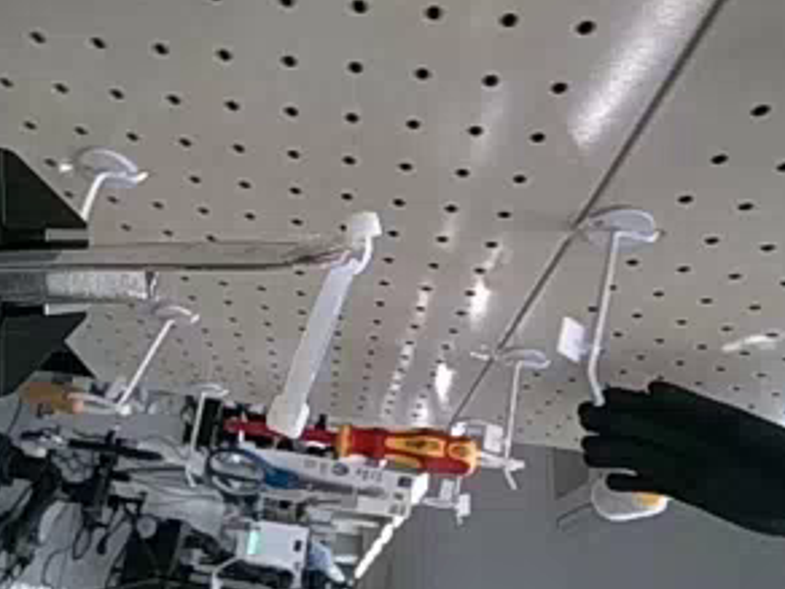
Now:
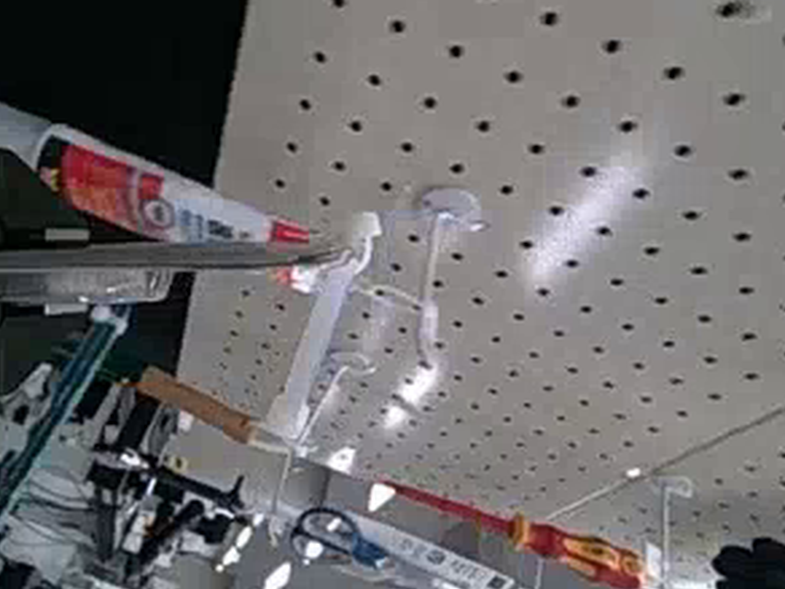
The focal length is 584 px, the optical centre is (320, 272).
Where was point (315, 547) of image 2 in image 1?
[234, 481]
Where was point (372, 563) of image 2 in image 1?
[285, 486]
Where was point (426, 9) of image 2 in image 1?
out of view
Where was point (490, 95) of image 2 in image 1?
[39, 60]
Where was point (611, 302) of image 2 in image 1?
[311, 210]
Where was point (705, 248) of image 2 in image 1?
[335, 138]
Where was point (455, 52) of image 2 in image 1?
out of view
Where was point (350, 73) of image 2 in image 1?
out of view
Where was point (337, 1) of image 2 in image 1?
out of view
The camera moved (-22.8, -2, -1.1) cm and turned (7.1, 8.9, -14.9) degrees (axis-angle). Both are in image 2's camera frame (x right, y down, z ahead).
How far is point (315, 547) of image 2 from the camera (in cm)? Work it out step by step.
In image 1: (234, 481)
Lens distortion: small
Corrected for the turn = (234, 481) rotated by (-7.1, -8.9, 14.9) degrees = (65, 533)
Parallax in x = 65 - 315 = -250 px
Pixels from centre = 65 - 320 = -255 px
Depth = (focal length · move right - pixels from centre · move ahead) / parallax = (584 · (-22.8) - (-255) · (-1.1)) / (-250) = (-13315.2 - 280.5) / (-250) = -13595.7 / (-250) = 54.4 cm
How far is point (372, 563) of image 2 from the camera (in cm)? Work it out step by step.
In image 1: (285, 486)
Lens distortion: small
Corrected for the turn = (285, 486) rotated by (-7.1, -8.9, 14.9) degrees = (120, 549)
Parallax in x = 120 - 372 = -252 px
Pixels from centre = 120 - 320 = -200 px
Depth = (focal length · move right - pixels from centre · move ahead) / parallax = (584 · (-22.8) - (-200) · (-1.1)) / (-252) = (-13315.2 - 220) / (-252) = -13535.2 / (-252) = 53.7 cm
